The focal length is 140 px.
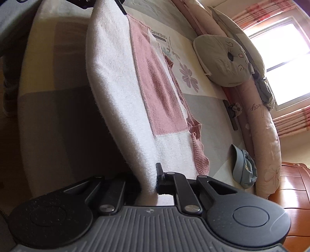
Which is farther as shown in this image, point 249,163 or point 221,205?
point 249,163

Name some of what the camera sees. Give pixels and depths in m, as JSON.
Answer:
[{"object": "long pink bolster", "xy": [261, 124], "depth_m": 0.634}]

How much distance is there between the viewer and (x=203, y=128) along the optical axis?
0.401m

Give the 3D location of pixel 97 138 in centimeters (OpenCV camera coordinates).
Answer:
(-7.0, 0.7, 18.5)

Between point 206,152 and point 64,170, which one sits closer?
point 64,170

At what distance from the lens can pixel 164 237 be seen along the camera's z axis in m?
0.042

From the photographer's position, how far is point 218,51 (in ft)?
1.891

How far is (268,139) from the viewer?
0.630m

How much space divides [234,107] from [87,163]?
27.32 inches

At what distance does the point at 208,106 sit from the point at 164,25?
38.9 cm

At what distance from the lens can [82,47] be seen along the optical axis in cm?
20.1

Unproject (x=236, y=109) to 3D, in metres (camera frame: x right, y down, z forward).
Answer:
(0.430, -0.117, 0.616)

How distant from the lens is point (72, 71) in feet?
0.596

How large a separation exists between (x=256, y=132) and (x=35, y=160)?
911 mm

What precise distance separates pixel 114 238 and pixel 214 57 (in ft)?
2.365

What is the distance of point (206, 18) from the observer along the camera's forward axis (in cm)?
72.9

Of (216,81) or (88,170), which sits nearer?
(88,170)

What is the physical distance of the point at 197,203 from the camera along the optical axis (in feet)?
0.204
